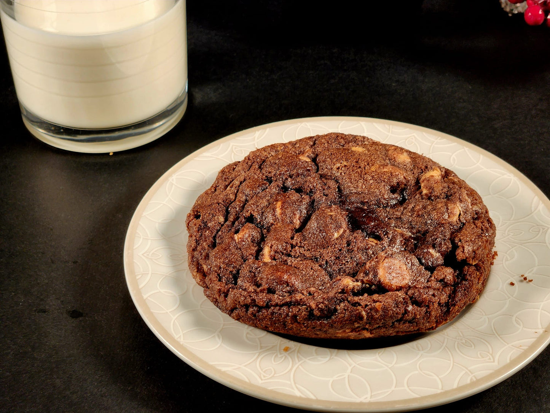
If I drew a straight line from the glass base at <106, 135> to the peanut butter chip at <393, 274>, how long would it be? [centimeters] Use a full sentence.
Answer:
The 3D distance between the glass base at <106, 135> and the peanut butter chip at <393, 274> comes to 15.9 cm.
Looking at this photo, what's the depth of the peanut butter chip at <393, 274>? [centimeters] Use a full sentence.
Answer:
Relative to the camera, the peanut butter chip at <393, 274> sits at a depth of 29.9 cm.
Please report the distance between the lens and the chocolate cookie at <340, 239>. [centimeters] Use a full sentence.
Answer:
The distance between the lens and the chocolate cookie at <340, 239> is 31.1 cm.
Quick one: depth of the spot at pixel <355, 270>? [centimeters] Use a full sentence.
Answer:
Relative to the camera, the spot at pixel <355, 270> sits at a depth of 30.3 cm.
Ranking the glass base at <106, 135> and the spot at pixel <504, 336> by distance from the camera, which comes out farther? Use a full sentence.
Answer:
Given the glass base at <106, 135> and the spot at pixel <504, 336>, the farther one from the lens is the glass base at <106, 135>.
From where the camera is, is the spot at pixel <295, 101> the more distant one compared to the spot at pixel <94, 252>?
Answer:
yes
